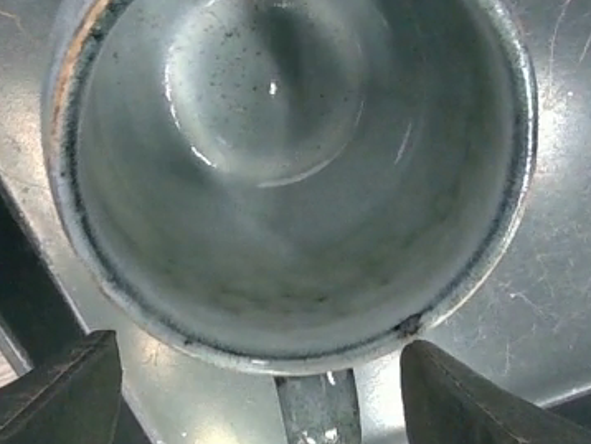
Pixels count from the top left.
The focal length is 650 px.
Between point (537, 420) and point (20, 76), which is nearer the lens? -> point (537, 420)
Depth estimate for the grey-green cup at pixel (284, 122), please. (Unit: m) -> 0.189 m
In terms of depth, which comes first from the camera: point (502, 233) or point (172, 113)? -> point (502, 233)
Between point (172, 113) and the grey-green cup at pixel (284, 122), what's the distance? (Unit: m) -> 0.032 m
how far point (502, 233) from point (537, 420)
(Unit: m) -> 0.036 m
